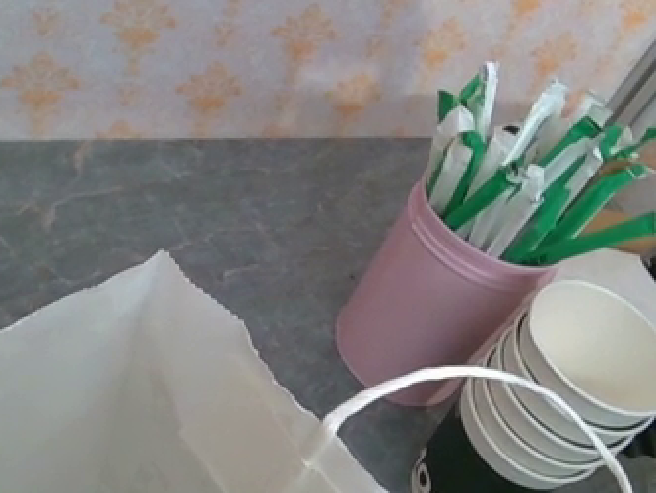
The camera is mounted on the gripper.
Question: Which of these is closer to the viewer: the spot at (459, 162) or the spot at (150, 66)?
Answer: spot at (459, 162)

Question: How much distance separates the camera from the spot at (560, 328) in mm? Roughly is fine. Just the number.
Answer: 414

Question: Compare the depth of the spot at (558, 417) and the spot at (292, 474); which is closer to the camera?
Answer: spot at (292, 474)

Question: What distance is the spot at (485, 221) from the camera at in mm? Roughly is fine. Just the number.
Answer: 445

